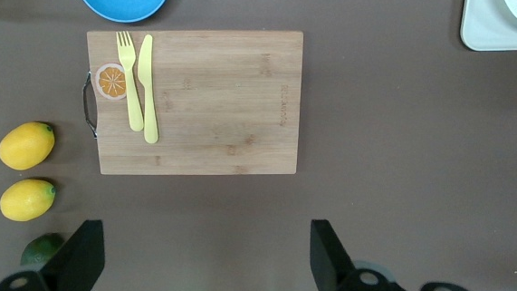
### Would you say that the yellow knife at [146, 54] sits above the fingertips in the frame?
Yes.

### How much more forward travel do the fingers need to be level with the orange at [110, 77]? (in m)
Still 0.389 m.

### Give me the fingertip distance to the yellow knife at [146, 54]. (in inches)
It's 16.3 in.

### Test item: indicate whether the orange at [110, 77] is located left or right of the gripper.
I'd say left.

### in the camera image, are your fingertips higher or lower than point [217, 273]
The fingertips are higher in the camera image.

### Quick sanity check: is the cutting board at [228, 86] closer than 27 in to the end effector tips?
Yes

